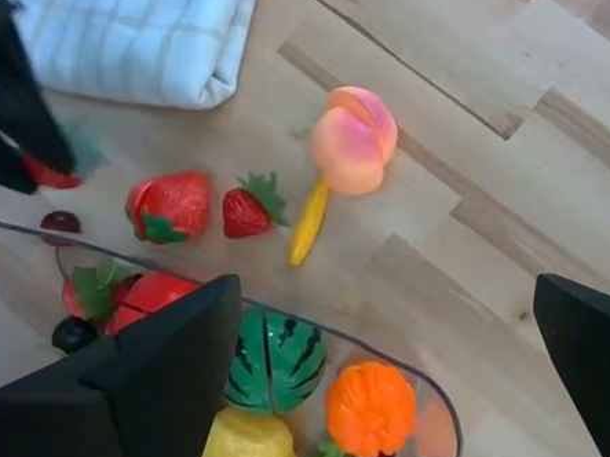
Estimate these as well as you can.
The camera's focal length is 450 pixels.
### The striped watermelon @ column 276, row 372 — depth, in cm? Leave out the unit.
22.6

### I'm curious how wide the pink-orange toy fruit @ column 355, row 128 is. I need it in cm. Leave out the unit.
4.5

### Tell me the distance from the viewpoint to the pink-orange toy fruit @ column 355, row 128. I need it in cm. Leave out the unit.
24.9

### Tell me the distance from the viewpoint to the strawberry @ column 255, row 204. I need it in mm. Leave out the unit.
272

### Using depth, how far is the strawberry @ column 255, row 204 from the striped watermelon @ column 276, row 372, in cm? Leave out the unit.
10.0

